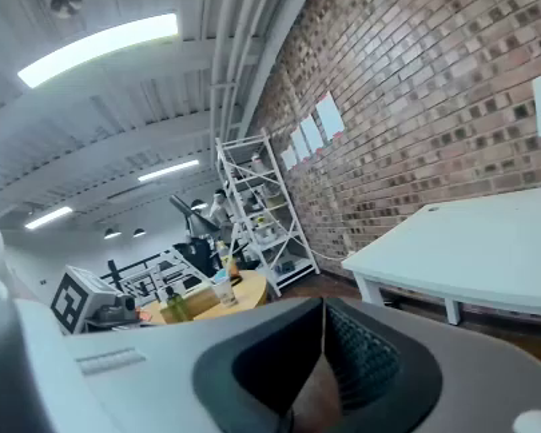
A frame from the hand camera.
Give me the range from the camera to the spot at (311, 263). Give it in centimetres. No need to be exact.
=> About 263 centimetres.
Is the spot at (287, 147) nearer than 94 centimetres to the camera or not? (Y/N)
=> N
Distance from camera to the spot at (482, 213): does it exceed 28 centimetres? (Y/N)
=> Y
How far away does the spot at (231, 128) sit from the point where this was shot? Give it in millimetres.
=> Its depth is about 3743 millimetres.
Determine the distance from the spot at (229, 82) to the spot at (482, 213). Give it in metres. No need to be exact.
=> I get 2.69 metres.
